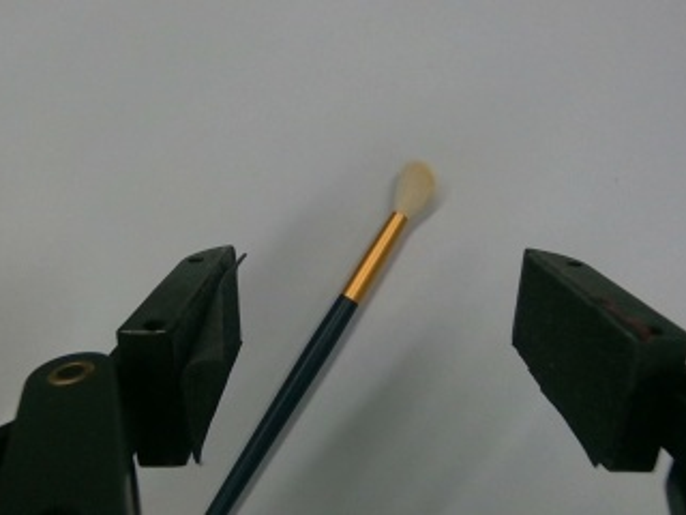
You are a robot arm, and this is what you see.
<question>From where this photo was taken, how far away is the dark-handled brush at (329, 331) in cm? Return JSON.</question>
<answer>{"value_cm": 15.3}</answer>
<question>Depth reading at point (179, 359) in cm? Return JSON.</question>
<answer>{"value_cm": 7.0}</answer>
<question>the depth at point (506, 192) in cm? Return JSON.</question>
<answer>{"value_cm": 17.0}</answer>
